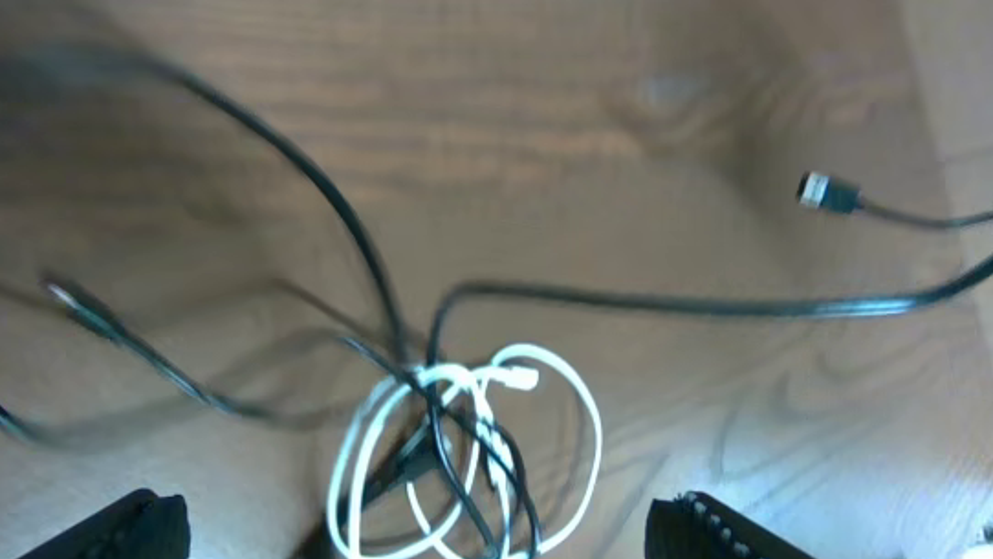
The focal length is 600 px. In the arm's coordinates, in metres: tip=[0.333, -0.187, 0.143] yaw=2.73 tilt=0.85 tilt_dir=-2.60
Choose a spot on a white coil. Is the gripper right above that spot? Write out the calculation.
White coil: at (462, 466)
Going straight down, the gripper lands at: (195, 474)
Offset right in the image ~ 0.123 m
Offset up in the image ~ 0.001 m
Image right, in the arm's axes = (cos(yaw), sin(yaw)) = (cos(2.73), sin(2.73)) = (-0.916, 0.400)
Image up, in the arm's axes = (-sin(yaw), cos(yaw)) = (-0.400, -0.916)
Move = offset right * image right + offset up * image up = 0.123 * (-0.916, 0.400) + 0.001 * (-0.400, -0.916) = (-0.113, 0.048) m
New position = tip + move = (0.333, -0.187) + (-0.113, 0.048) = (0.220, -0.139) m
Length of the move = sqrt((-0.113)**2 + 0.048**2) = 0.123 m
Lined up (within 0.02 m)? 0.123 >= 0.02, so no
